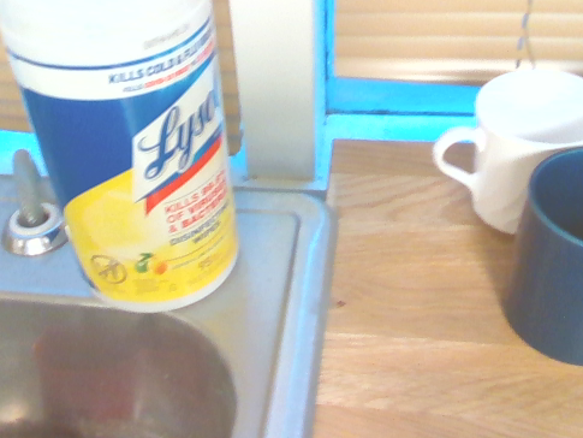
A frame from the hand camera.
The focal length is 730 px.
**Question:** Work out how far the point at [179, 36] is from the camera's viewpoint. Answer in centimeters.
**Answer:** 32.3 cm

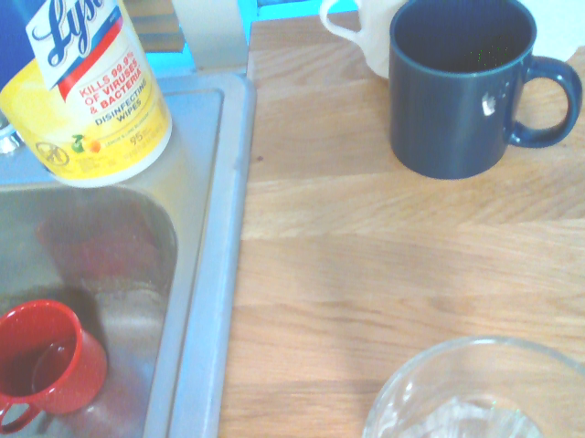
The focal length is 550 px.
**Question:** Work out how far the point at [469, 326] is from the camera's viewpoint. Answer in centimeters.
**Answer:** 32.7 cm

